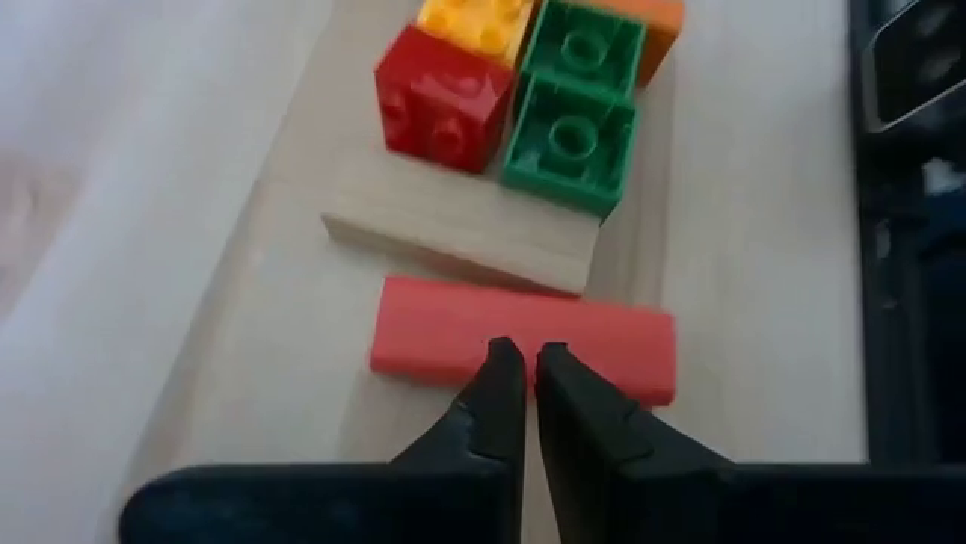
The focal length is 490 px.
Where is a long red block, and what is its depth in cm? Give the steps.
Pixel: (441, 318)
Edge pixels: (376, 325), (675, 361)
Size in pixels = √((675 − 376)² + (361 − 325)²) = 301 px
Actual size ≈ 7.5 cm
Distance from the camera = focal length × actual size / size in pixels = 490 × 7.5 / 301 = 12.2 cm
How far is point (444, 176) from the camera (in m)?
0.134
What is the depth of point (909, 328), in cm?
14.8
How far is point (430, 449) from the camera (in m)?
0.061
